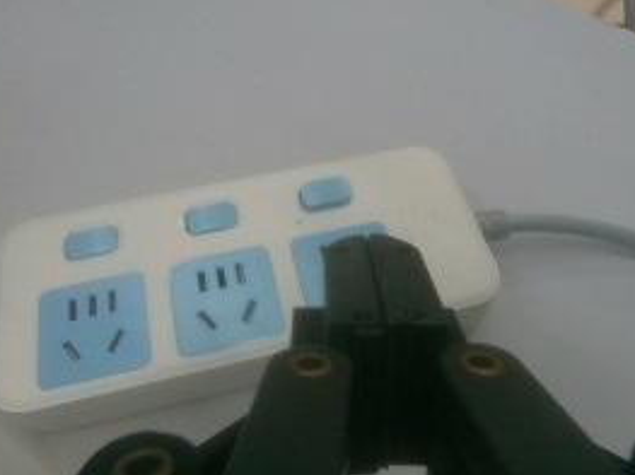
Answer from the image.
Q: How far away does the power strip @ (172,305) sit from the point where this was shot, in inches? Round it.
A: 7 in, roughly.
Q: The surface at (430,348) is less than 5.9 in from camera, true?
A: Yes.
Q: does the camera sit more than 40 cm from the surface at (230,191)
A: No.
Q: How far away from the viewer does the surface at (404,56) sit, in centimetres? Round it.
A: It's 28 cm away.
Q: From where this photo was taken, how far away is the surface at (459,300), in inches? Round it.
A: I'd estimate 7 in.
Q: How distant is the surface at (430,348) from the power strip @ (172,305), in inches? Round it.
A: Somewhere around 4 in.
